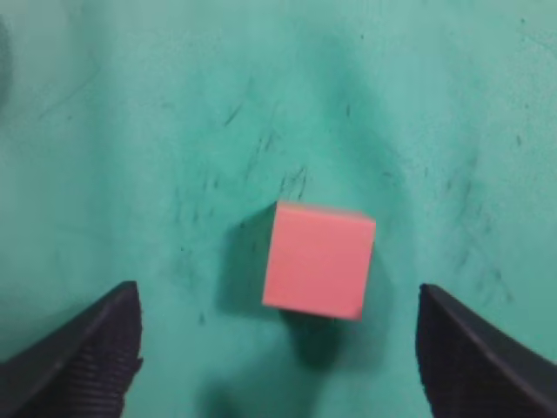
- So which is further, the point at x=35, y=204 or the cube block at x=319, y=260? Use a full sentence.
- Looking at the point at x=35, y=204 and the cube block at x=319, y=260, the one further back is the point at x=35, y=204.
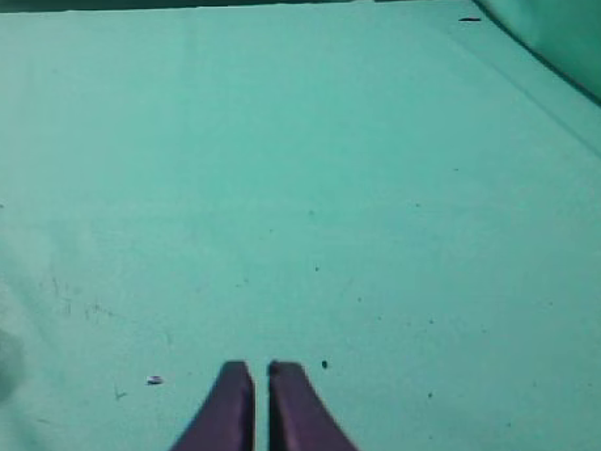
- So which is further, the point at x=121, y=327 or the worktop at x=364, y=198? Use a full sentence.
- Looking at the point at x=121, y=327 and the worktop at x=364, y=198, the one further back is the worktop at x=364, y=198.
